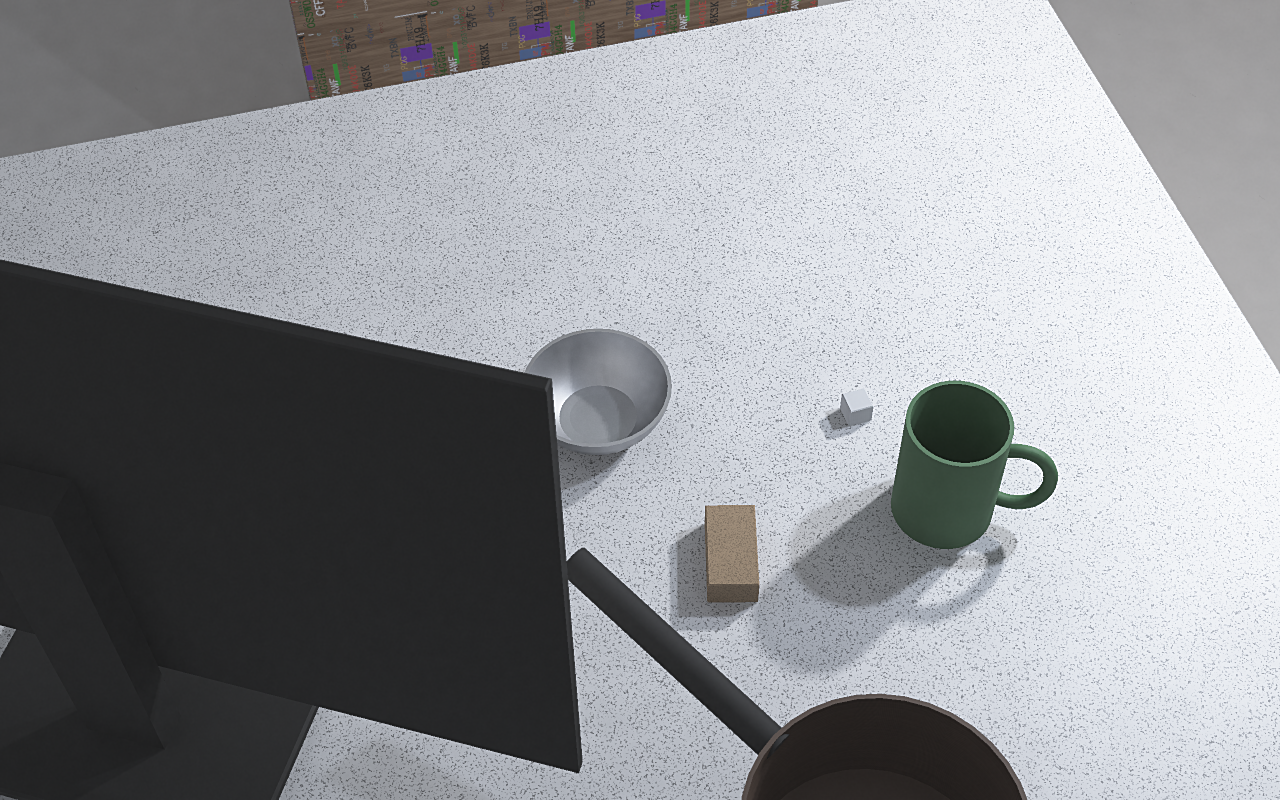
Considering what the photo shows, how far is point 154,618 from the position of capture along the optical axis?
1065mm

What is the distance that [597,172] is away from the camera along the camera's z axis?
1.483 metres

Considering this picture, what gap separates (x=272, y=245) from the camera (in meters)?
1.437

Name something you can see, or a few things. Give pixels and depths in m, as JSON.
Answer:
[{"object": "mug", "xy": [957, 490], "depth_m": 1.195}, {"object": "box", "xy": [731, 553], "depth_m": 1.224}]

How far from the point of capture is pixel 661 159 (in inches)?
58.74

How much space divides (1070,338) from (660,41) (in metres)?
0.467

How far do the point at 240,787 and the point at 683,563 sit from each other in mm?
335

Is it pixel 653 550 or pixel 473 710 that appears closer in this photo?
pixel 473 710

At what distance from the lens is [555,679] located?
982mm

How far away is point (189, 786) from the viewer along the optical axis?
1136 mm

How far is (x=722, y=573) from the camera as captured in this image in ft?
3.983

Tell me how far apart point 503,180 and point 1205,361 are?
58.0 centimetres

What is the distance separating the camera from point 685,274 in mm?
1413

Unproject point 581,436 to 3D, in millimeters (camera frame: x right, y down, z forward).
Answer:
(-43, 27, 1311)

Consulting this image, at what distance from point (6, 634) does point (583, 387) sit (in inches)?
17.48

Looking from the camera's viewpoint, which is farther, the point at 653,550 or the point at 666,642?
the point at 653,550

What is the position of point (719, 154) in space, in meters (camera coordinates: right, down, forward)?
(0.067, -0.207, 1.495)

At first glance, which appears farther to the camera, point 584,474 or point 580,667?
point 584,474
